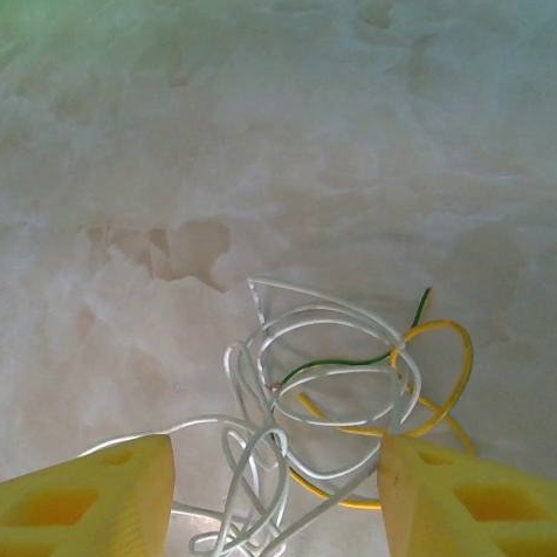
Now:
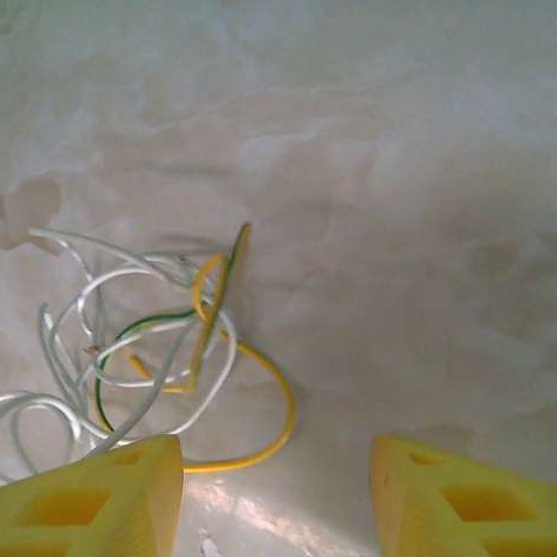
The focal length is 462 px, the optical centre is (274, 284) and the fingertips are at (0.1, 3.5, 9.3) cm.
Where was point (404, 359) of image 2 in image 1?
out of view
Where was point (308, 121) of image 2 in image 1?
[495, 205]
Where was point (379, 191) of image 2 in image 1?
out of view
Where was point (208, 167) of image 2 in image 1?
[390, 233]
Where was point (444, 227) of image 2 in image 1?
out of view
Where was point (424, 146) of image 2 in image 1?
out of view
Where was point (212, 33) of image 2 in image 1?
[398, 115]
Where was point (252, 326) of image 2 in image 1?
[430, 381]
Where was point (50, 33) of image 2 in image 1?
[228, 92]
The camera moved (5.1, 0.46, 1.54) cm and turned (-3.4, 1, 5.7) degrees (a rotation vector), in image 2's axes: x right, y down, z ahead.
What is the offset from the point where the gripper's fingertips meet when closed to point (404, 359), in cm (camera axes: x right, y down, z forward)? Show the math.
Match in image 1: out of view, so can't triangulate
Estimated depth ≈ 10.4 cm
Right of the camera = (x - centre x) * depth / focal length = (404 - 274) * 10.4 / 462 = 2.9 cm
Down from the camera = (y - centre y) * depth / focal length = (359 - 284) * 10.4 / 462 = 1.7 cm
Offset = (right, down, depth) - fingertips = (2.9, 1.7, 10.4) - (0.1, 3.5, 9.3) = (2.8, -1.8, 1.1) cm
Between the fingers? no
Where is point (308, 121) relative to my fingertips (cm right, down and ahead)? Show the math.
Match in image 1: (495, 205)
Lens distortion: small
With the camera's turn undone = (495, 205) rotated by (3.4, -1, -5.7) degrees = (478, 156)
Shift in x = 478 - 308 = 170 px
Pixels from centre = 478 - 274 = 204 px
Depth = (focal length * move right - pixels from centre * move ahead) / shift = (462 * 5.1 - 204 * 1.54) / 170 = (2356.2 - 314.16) / 170 = 2042.04 / 170 = 12.0 cm
Right of the camera = (x - centre x) * depth / focal length = (308 - 274) * 12.0 / 462 = 0.9 cm
Down from the camera = (y - centre y) * depth / focal length = (121 - 284) * 12.0 / 462 = -4.2 cm
Offset = (right, down, depth) - fingertips = (0.9, -4.2, 12.0) - (0.1, 3.5, 9.3) = (0.8, -7.7, 2.7) cm
Between the fingers? no
